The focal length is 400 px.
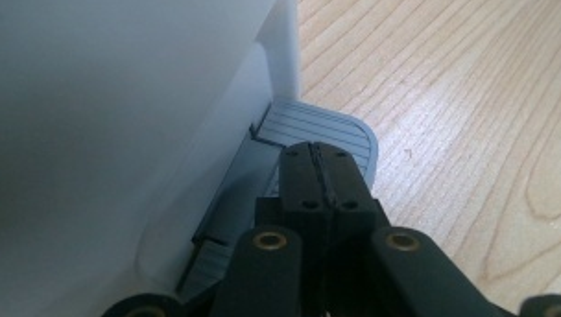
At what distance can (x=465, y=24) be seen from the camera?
0.577 feet

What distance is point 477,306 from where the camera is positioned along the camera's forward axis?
56 millimetres

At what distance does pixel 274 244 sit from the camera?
0.234ft

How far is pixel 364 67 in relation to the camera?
0.559ft

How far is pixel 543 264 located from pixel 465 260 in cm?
2.3

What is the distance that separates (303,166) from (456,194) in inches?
2.94

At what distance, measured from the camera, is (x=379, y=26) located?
0.180 meters

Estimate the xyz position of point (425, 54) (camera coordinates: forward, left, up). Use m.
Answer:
(0.171, -0.061, 0.044)

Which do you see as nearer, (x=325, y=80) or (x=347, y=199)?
(x=347, y=199)

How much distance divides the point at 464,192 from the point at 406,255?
0.085m

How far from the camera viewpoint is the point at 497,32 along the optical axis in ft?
0.565

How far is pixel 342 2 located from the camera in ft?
0.622

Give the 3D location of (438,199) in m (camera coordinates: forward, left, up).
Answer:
(0.140, -0.055, -0.014)

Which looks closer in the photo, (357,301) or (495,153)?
(357,301)

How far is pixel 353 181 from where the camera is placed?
8.7cm

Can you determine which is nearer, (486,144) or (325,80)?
(486,144)

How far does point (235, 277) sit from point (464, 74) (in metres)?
0.141
